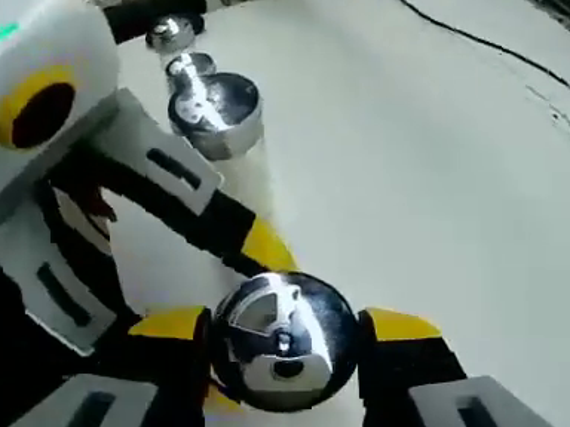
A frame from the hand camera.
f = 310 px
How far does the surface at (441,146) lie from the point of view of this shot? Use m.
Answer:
0.298
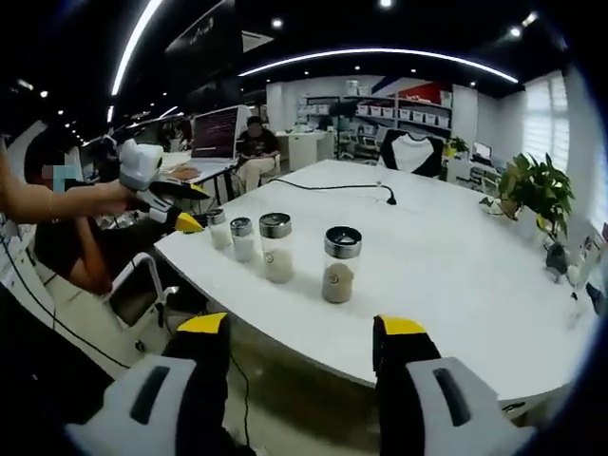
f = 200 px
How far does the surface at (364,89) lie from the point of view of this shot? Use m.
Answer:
4.238
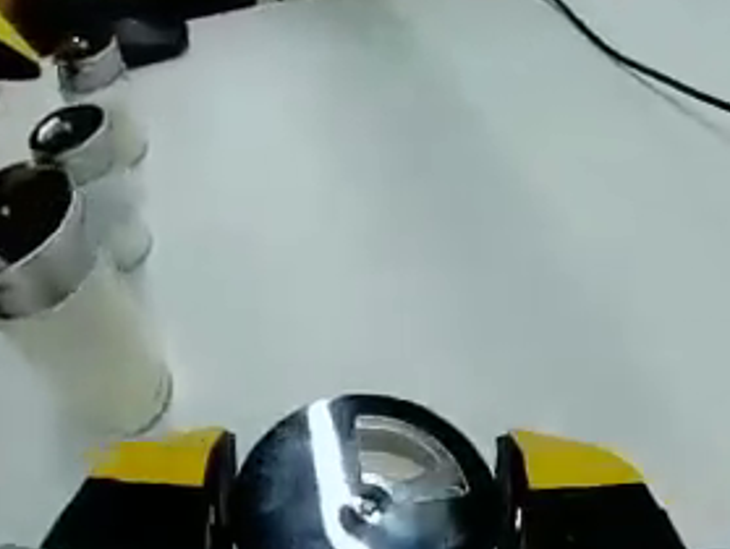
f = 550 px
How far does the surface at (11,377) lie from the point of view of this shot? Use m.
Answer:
0.246
